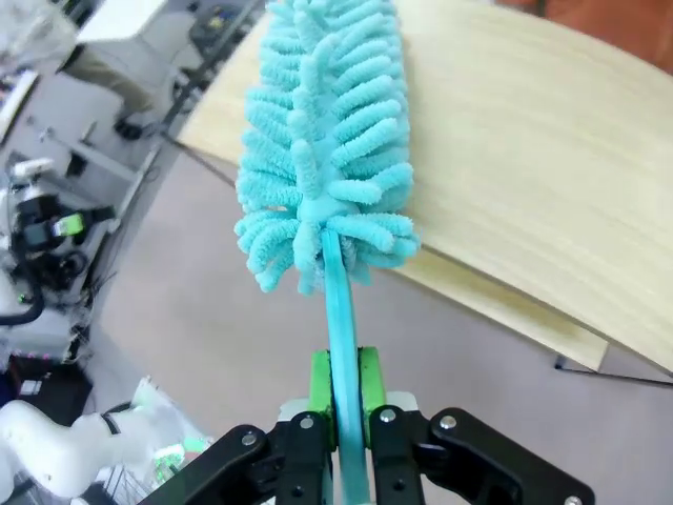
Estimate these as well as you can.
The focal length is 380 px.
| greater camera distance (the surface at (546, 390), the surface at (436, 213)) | surface at (546, 390) |
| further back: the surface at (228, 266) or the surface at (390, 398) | surface at (228, 266) |
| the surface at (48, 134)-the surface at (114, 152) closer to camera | surface at (48, 134) |
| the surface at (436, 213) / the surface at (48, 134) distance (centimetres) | 189 |
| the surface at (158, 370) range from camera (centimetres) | 65 |
